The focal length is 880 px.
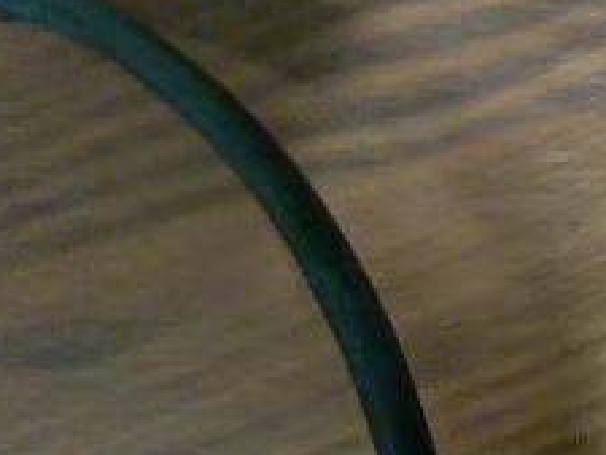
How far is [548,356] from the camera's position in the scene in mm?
95

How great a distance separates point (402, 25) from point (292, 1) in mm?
14

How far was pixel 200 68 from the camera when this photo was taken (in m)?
0.111

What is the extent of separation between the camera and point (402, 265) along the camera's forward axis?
10.3 cm

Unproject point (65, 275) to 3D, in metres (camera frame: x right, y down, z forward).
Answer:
(-0.029, 0.007, 0.118)

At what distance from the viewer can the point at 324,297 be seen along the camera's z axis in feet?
0.322

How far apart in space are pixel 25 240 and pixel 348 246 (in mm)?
45

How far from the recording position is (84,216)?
118 mm

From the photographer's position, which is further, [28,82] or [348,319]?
[28,82]

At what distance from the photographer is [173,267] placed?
0.113 meters

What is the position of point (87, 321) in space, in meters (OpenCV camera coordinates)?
(-0.027, 0.012, 0.116)

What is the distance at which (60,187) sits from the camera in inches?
4.70

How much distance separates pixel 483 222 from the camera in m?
0.100

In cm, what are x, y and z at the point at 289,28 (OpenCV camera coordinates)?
(-0.1, -2.4, 11.1)

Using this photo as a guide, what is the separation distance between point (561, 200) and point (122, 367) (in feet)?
0.191

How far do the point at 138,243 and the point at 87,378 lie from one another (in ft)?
0.060

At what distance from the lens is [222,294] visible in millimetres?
110

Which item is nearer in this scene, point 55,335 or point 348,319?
point 348,319

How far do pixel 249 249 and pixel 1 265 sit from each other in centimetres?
3.4

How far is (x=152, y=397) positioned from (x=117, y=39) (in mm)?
44
